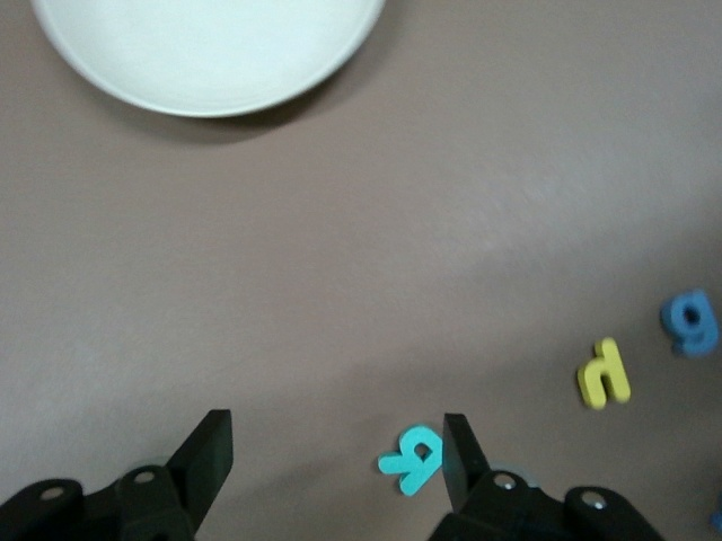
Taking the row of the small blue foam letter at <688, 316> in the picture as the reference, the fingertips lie below it.
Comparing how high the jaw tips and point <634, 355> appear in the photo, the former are lower.
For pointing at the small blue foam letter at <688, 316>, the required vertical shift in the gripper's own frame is up.
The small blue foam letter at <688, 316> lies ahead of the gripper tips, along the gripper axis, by 0.089 m.
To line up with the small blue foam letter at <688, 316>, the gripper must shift right.
